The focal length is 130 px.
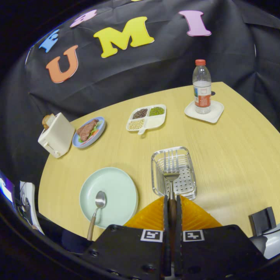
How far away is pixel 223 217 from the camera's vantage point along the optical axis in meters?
0.16

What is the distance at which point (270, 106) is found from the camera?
47.5 cm

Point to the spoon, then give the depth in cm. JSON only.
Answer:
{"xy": [99, 204], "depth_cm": 28.5}

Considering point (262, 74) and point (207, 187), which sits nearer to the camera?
point (207, 187)

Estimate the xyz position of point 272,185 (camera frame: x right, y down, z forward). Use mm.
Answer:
(289, 125, 143)

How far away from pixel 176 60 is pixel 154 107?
1.450ft

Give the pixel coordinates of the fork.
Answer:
(171, 168)

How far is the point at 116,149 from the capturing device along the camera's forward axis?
17.07 inches

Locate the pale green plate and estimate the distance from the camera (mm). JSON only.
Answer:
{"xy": [119, 186], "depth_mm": 313}

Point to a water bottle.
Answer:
(201, 86)

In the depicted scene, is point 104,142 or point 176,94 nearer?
point 104,142

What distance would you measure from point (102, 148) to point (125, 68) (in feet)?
1.95

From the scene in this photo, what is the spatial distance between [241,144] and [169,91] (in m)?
0.51

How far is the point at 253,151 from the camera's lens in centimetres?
22.8

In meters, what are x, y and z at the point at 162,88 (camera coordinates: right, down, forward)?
(0.129, -0.402, 0.770)

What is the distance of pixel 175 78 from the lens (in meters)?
0.71

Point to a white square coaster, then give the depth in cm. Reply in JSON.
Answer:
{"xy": [214, 113], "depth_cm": 38.0}

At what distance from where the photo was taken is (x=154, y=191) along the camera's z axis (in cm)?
18.3

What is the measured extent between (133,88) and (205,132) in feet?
2.05

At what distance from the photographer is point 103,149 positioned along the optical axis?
461mm

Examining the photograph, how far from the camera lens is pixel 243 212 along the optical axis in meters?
0.15

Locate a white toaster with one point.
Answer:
(56, 135)

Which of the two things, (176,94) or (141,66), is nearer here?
(176,94)
